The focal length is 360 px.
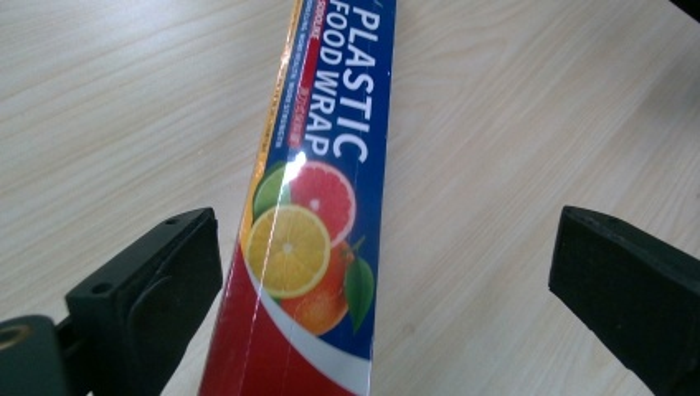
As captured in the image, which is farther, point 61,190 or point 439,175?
point 439,175

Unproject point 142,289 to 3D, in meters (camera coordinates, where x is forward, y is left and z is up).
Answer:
(0.063, 0.037, -0.016)

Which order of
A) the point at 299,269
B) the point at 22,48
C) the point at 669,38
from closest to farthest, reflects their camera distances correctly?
the point at 299,269 < the point at 22,48 < the point at 669,38

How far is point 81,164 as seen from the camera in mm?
172

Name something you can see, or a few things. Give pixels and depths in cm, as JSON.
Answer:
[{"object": "box", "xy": [331, 165], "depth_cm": 13.4}]

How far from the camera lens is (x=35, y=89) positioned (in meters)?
0.182

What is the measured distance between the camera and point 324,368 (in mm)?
108

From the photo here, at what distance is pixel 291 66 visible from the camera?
0.150m

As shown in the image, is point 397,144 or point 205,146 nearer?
point 205,146

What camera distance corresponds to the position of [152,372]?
0.214ft

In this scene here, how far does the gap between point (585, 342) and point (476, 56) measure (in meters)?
0.189

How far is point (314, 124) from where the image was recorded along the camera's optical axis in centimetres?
13.9

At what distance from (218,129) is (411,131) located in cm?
11.0

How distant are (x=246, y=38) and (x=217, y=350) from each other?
7.25 inches

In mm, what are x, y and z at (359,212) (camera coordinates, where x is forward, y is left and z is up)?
(130, -3, -5)

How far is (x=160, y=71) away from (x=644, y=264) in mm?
225

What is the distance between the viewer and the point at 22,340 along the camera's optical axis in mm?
54

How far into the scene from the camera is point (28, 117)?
176mm
